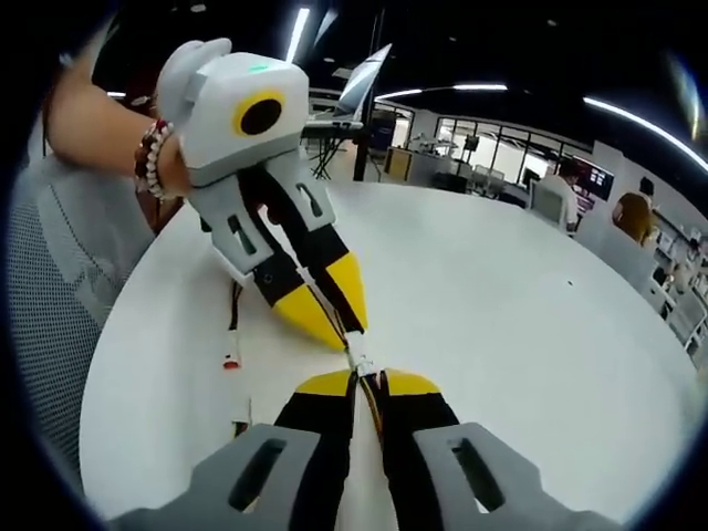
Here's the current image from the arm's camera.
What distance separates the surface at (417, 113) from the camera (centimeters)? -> 518.3cm or so.
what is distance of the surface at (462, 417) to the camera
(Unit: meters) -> Looks like 0.108m.
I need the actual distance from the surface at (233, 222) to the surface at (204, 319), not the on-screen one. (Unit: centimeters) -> They're about 7.8cm apart.
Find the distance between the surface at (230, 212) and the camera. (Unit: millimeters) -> About 119mm from the camera.
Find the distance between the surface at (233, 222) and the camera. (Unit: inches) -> Maybe 4.7in.
